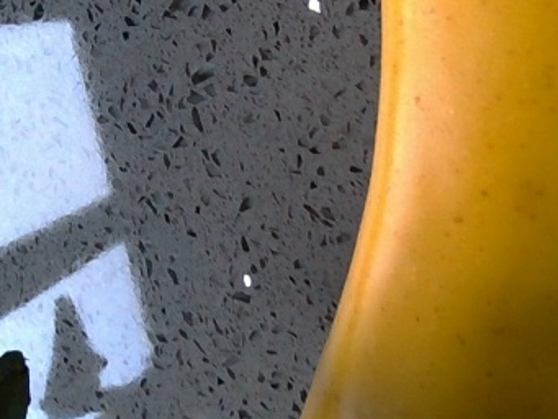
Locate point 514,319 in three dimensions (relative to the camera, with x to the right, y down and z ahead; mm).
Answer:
(26, 12, 72)

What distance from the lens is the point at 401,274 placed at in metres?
0.08

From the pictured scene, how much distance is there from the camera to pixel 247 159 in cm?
11.4

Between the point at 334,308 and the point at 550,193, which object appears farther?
the point at 334,308

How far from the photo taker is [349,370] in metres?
0.08

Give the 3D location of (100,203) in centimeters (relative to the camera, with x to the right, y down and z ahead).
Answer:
(-3.5, -0.1, 12.6)

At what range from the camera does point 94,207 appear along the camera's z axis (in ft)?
0.42

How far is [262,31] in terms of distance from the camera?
0.349 ft

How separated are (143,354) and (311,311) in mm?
39

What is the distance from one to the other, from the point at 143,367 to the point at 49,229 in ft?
0.11

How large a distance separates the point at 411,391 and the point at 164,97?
0.07 metres

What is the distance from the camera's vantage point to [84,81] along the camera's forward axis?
12.0 centimetres

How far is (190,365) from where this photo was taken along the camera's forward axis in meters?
0.13

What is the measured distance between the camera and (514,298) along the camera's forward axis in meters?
0.07

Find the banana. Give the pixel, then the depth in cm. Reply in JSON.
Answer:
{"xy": [522, 205], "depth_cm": 6.8}

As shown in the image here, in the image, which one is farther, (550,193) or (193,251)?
(193,251)

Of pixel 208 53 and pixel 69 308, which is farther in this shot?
pixel 69 308

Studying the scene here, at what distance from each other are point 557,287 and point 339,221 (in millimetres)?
46
